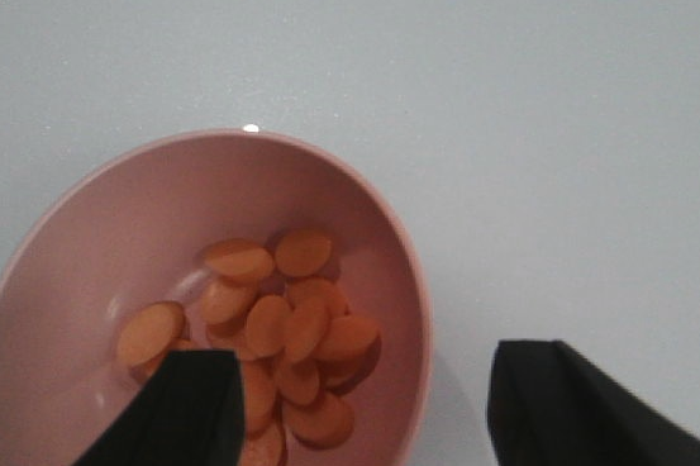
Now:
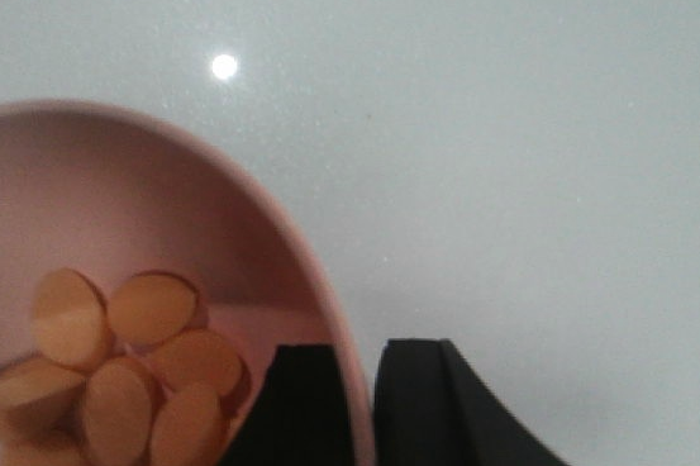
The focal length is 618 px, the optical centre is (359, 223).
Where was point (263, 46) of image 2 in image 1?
[344, 65]
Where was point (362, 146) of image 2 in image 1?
[409, 131]
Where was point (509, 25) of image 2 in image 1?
[512, 58]
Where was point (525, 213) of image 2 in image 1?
[519, 178]
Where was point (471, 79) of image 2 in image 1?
[485, 91]
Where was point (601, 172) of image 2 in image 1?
[572, 154]
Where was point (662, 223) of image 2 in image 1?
[612, 188]
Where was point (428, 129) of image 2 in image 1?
[455, 122]
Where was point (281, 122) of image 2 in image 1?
[355, 114]
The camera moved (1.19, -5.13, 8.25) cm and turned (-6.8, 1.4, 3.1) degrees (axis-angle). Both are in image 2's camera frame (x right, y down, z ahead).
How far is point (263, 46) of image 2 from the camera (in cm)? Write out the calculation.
Match in image 1: (344, 65)
Lens distortion: small
Without the rotation = (344, 65) rotated by (6.8, -1.4, -3.1) degrees = (317, -15)
Parallax in y = -15 - 46 = -61 px
Pixels from centre = -15 - 223 = -238 px
Depth = (focal length * move down - pixels from centre * move ahead) / parallax = (618 * (-5.13) - (-238) * 8.25) / (-61) = (-3170.34 - (-1963.5)) / (-61) = -1206.84 / (-61) = 19.8 cm
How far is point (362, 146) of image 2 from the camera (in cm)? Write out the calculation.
Match in image 1: (409, 131)
Lens distortion: small
Without the rotation = (409, 131) rotated by (6.8, -1.4, -3.1) degrees = (388, 52)
Parallax in y = 52 - 146 = -94 px
Pixels from centre = 52 - 223 = -171 px
Depth = (focal length * move down - pixels from centre * move ahead) / parallax = (618 * (-5.13) - (-171) * 8.25) / (-94) = (-3170.34 - (-1410.75)) / (-94) = -1759.59 / (-94) = 18.7 cm
